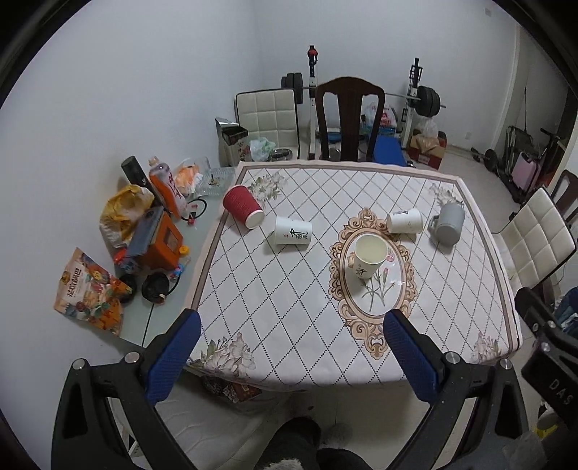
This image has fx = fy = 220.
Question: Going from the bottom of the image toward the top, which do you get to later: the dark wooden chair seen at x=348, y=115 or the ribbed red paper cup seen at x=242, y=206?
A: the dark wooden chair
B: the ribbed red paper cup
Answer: A

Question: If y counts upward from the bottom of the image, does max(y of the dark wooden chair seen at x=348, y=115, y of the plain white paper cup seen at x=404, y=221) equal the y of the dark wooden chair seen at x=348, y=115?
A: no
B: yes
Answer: B

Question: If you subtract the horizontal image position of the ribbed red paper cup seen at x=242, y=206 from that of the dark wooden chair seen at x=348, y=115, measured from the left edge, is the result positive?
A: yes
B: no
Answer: A

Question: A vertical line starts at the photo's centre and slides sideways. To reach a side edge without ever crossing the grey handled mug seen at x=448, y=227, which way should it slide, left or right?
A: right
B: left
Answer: B

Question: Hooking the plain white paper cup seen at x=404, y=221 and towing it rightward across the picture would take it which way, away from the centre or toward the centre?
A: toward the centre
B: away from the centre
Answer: B

